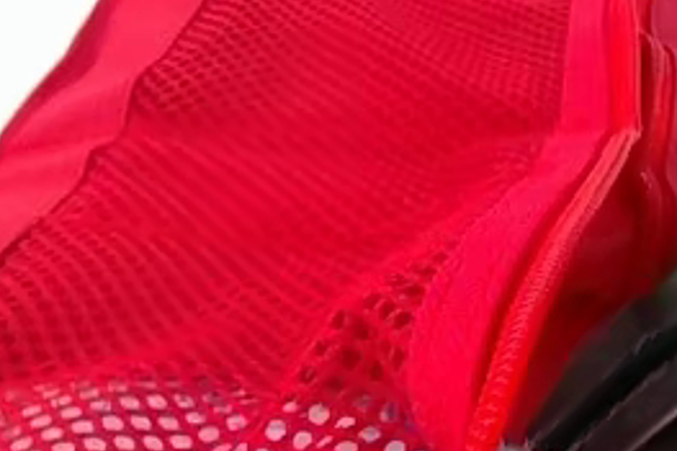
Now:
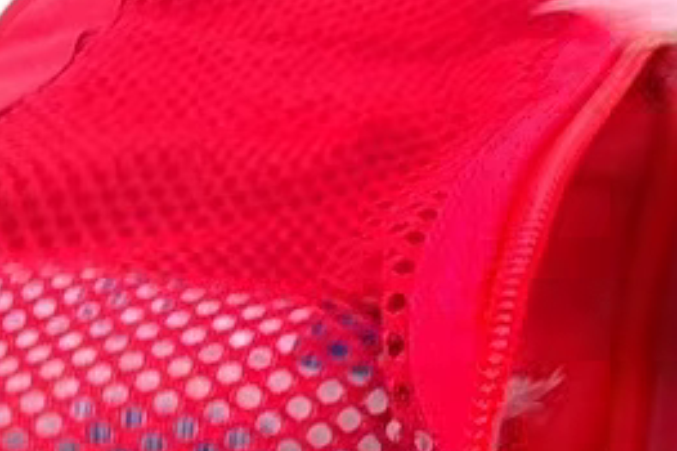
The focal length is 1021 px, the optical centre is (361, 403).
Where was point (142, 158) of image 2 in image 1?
[158, 279]
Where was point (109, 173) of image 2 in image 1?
[128, 295]
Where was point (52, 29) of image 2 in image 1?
[60, 143]
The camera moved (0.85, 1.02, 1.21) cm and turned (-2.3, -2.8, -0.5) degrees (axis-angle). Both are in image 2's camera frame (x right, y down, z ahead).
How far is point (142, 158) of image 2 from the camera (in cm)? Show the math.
Same point in image 1: (158, 279)
Lens distortion: small
Without the rotation = (158, 279) rotated by (2.3, 2.8, 0.5) degrees = (210, 237)
Shift in y = 237 - 158 = 79 px
Pixels from centre = 237 - 403 = -166 px
Depth = (focal length * move down - pixels from centre * move ahead) / shift = (1021 * 1.02 - (-166) * 1.21) / 79 = (1041.42 - (-200.86)) / 79 = 1242.28 / 79 = 15.7 cm
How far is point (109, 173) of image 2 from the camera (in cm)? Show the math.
Same point in image 1: (128, 295)
Lens distortion: small
Without the rotation = (128, 295) rotated by (2.3, 2.8, 0.5) degrees = (180, 253)
Shift in y = 253 - 173 = 80 px
Pixels from centre = 253 - 403 = -150 px
Depth = (focal length * move down - pixels from centre * move ahead) / shift = (1021 * 1.02 - (-150) * 1.21) / 80 = (1041.42 - (-181.5)) / 80 = 1222.92 / 80 = 15.3 cm
